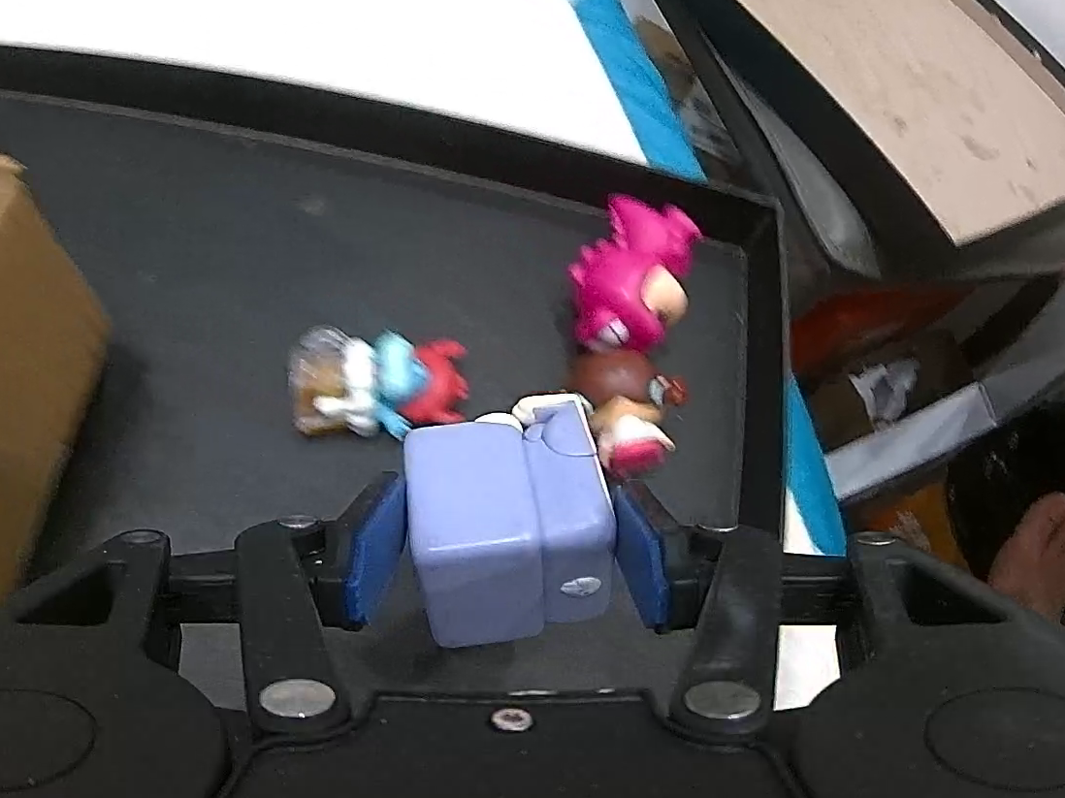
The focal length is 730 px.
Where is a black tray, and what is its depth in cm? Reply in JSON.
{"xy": [229, 212], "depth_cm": 28.2}
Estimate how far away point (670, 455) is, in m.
0.264
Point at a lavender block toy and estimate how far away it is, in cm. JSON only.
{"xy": [509, 501], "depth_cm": 12.3}
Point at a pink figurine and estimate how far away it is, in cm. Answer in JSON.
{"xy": [628, 292], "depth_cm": 25.8}
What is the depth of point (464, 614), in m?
0.125
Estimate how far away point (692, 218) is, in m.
0.304
